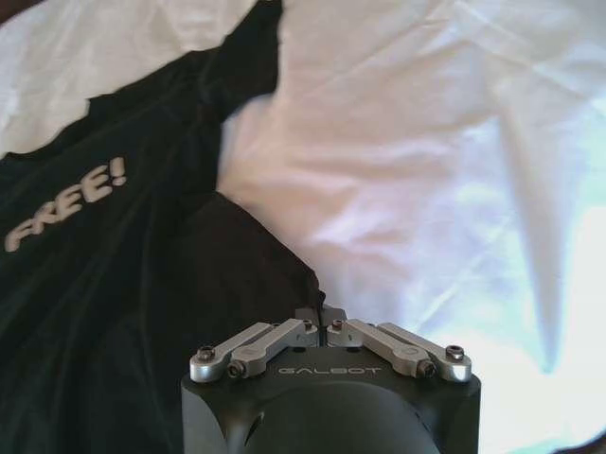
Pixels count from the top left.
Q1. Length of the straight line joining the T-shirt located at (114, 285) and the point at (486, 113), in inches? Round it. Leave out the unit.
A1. 14

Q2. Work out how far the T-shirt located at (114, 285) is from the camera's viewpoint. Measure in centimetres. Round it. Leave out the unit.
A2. 35

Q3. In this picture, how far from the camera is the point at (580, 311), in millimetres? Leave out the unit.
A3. 217

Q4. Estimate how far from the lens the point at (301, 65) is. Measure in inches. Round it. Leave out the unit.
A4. 16

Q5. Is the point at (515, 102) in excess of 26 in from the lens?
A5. No.

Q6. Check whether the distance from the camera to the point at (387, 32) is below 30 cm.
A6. No.

